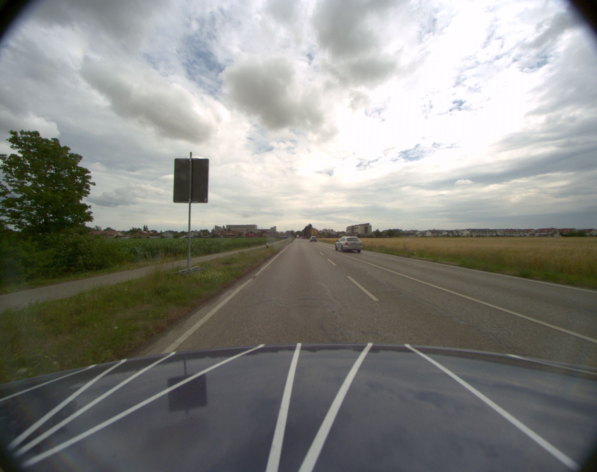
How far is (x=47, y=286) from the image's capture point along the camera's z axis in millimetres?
7175

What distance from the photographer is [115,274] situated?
9699 mm

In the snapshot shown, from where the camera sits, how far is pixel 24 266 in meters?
7.64

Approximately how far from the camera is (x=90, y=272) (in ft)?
32.6

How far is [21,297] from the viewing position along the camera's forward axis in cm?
621

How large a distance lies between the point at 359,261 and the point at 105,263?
45.1 feet

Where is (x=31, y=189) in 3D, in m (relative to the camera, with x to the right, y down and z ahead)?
(-11.98, -2.17, 9.35)

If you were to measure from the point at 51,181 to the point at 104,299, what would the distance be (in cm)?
1073

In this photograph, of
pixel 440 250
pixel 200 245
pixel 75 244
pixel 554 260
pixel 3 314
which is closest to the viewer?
pixel 3 314

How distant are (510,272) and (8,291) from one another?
18.1m

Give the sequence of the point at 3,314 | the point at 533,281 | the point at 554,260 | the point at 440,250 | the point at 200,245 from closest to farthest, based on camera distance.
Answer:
the point at 3,314 → the point at 533,281 → the point at 554,260 → the point at 440,250 → the point at 200,245

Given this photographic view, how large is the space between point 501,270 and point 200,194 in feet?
40.5

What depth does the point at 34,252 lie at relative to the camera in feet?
25.8

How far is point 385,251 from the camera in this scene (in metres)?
18.9

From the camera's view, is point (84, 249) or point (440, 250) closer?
point (84, 249)

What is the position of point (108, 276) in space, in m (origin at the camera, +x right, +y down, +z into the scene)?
(-8.51, 1.68, 9.32)

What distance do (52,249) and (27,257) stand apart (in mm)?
1195

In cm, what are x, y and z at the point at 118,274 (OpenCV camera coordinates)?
(-846, 167, 977)

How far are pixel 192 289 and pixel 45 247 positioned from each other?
8.99 m

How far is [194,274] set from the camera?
714 cm

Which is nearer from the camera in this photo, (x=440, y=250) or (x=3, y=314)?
(x=3, y=314)

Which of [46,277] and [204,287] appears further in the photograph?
[46,277]

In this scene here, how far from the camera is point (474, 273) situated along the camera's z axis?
897 cm
